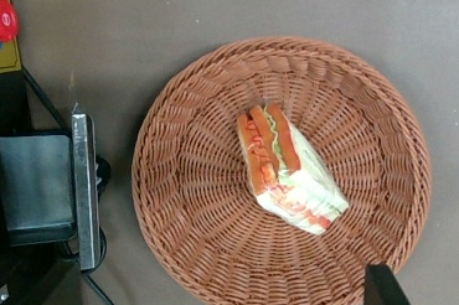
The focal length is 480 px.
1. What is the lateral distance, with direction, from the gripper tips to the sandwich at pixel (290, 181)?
37mm to the right
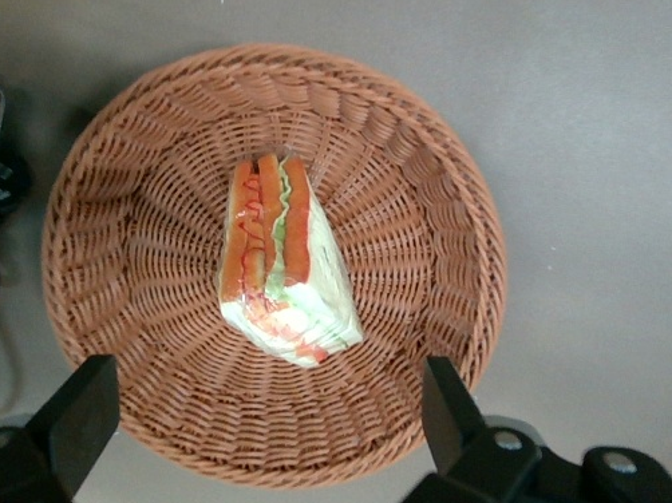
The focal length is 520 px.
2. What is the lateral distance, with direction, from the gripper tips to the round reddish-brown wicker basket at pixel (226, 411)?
50mm to the left
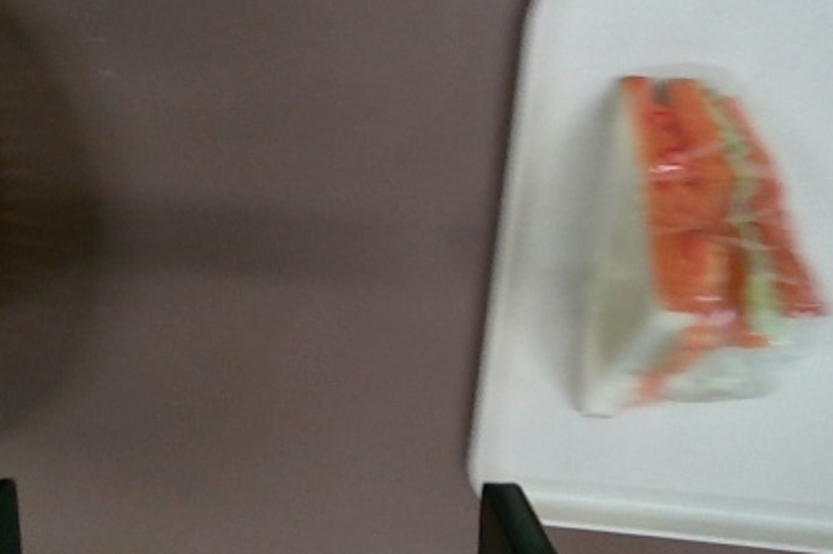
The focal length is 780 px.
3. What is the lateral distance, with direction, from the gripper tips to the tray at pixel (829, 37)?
203mm to the right
